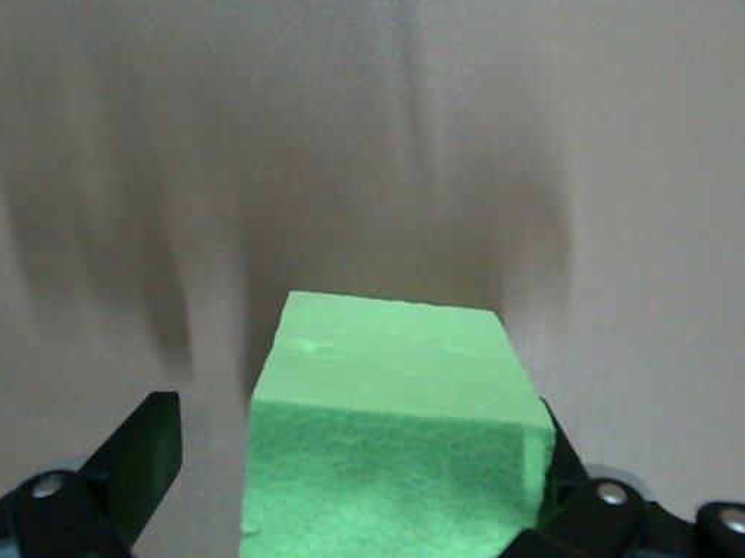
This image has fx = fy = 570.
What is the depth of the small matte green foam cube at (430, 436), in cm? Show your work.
True size ≈ 5.9 cm
Opposite edges: (249, 423), (553, 446)
Size in pixels = √((553 - 249)² + (446 - 423)²) = 305 px
Depth = focal length · true size / size in pixels = 570 · 5.9 / 305 = 11.0 cm
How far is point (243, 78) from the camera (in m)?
0.155
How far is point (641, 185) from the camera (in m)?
0.162
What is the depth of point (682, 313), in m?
0.170
